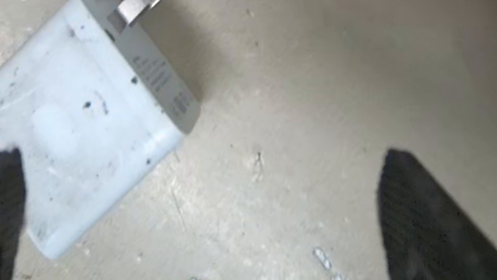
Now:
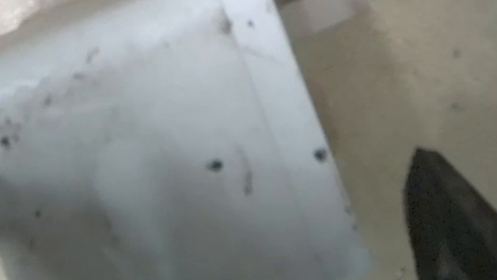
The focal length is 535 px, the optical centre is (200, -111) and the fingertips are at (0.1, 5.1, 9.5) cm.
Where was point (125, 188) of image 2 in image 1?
[49, 132]
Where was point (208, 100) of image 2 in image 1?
[74, 72]
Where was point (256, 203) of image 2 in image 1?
[112, 117]
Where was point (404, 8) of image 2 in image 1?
out of view
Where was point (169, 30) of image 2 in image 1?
[47, 45]
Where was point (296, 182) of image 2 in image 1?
[127, 98]
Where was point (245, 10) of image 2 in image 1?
[78, 21]
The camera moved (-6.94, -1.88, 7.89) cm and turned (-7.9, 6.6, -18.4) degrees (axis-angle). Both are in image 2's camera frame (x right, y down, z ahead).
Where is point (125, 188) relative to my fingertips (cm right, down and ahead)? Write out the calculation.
In image 1: (49, 132)
Lens distortion: small
Corrected for the turn = (49, 132) rotated by (7.9, -6.6, 18.4) degrees = (-69, -11)
Parallax in y = -11 - 188 = -199 px
Pixels from centre = -11 - (-111) = 100 px
Depth = (focal length · move down - pixels from centre · move ahead) / parallax = (535 · (-1.88) - 100 · 7.89) / (-199) = (-1005.8 - 789) / (-199) = -1794.8 / (-199) = 9.0 cm
Right of the camera ≈ -1.3 cm
Down from the camera ≈ 4.7 cm
Offset = (right, down, depth) - fingertips = (-1.3, 4.7, 9.0) - (0.1, 5.1, 9.5) = (-1.4, -0.4, -0.5) cm
Would closing now pinch that exact spot? yes
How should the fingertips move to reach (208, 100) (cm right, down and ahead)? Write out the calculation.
In image 1: (74, 72)
Lens distortion: small
Corrected for the turn = (74, 72) rotated by (7.9, -6.6, 18.4) degrees = (-28, -59)
Parallax in x = -28 - 208 = -236 px
Pixels from centre = -28 - 200 = -228 px
Depth = (focal length · move right - pixels from centre · move ahead) / parallax = (535 · (-6.94) - (-228) · 7.89) / (-236) = (-3712.9 - (-1798.92)) / (-236) = -1913.98 / (-236) = 8.1 cm
Right of the camera ≈ 0.1 cm
Down from the camera ≈ 3.0 cm
Offset = (right, down, depth) - fingertips = (0.1, 3.0, 8.1) - (0.1, 5.1, 9.5) = (0.0, -2.1, -1.4) cm
Would closing now pinch that exact spot? no
